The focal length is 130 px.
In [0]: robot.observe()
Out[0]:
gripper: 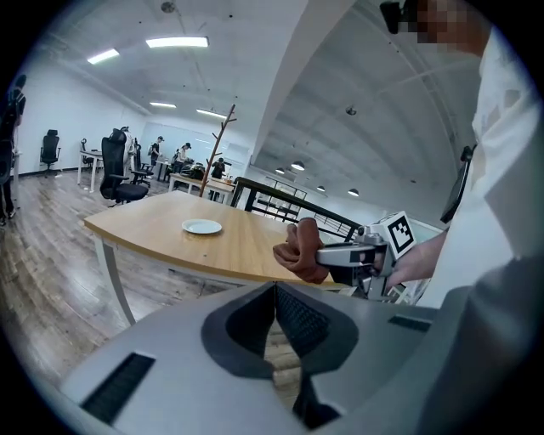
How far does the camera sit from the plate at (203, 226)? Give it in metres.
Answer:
0.506 m
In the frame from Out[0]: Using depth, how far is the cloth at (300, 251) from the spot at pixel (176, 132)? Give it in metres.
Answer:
7.007 m
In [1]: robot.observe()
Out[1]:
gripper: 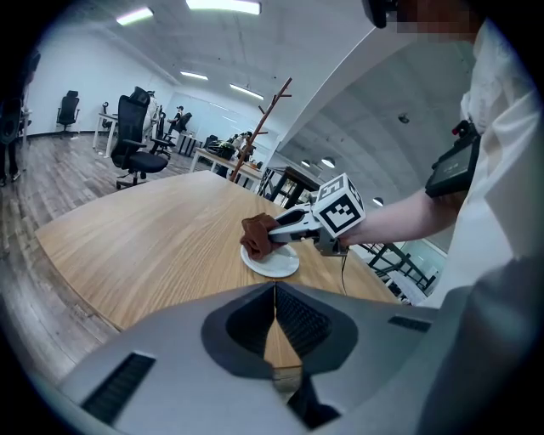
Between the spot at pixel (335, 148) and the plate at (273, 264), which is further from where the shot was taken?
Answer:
the spot at pixel (335, 148)
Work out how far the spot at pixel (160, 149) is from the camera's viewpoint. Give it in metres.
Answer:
2.839 m
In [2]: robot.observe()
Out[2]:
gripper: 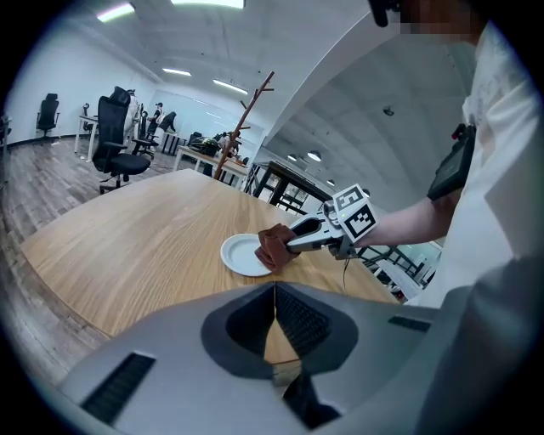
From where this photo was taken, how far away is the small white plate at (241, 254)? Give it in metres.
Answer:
0.275 m
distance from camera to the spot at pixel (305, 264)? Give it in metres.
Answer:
0.374 m
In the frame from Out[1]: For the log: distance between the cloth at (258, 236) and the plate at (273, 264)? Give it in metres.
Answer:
0.080 m
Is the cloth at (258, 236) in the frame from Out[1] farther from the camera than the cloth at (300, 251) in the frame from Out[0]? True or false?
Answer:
true
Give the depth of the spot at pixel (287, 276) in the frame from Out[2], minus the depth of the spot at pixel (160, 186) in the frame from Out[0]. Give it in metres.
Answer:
-3.351 m
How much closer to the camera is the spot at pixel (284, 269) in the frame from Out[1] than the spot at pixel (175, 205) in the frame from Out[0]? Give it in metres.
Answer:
0.336 m
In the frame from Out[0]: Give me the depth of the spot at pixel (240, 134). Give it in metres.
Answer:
4.537 m
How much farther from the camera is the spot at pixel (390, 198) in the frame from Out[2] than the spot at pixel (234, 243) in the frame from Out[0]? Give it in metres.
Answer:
4.649 m
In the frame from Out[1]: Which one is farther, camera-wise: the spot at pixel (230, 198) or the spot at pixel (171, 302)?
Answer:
the spot at pixel (230, 198)
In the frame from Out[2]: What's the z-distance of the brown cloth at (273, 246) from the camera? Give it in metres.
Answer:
0.242 m
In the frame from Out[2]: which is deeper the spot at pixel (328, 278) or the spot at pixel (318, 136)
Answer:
the spot at pixel (318, 136)
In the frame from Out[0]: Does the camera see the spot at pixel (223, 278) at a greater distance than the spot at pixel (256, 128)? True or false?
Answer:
false
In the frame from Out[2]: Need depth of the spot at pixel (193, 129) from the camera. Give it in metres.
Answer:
4.127 m
